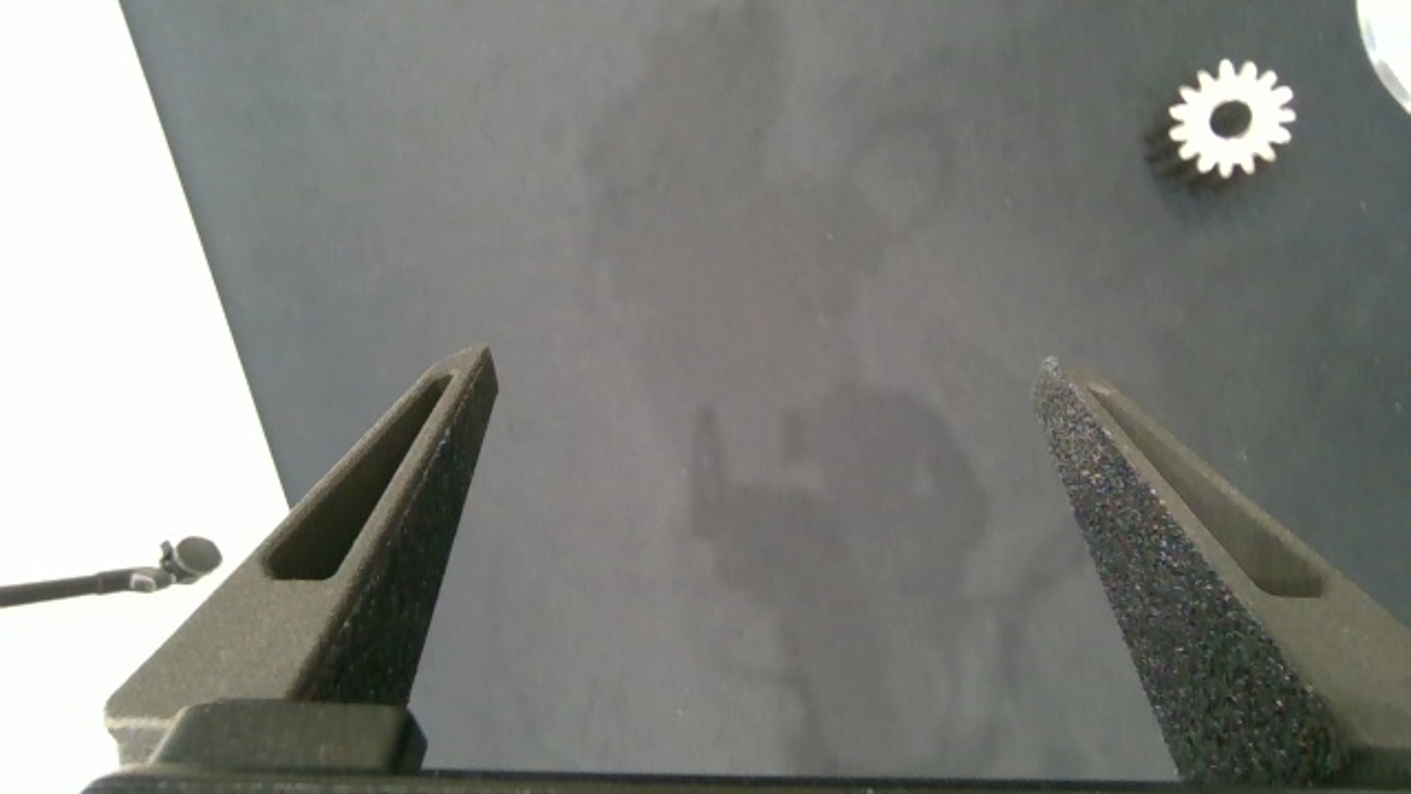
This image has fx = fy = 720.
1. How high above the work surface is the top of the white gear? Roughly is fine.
26 millimeters
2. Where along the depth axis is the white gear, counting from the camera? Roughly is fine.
267 millimeters
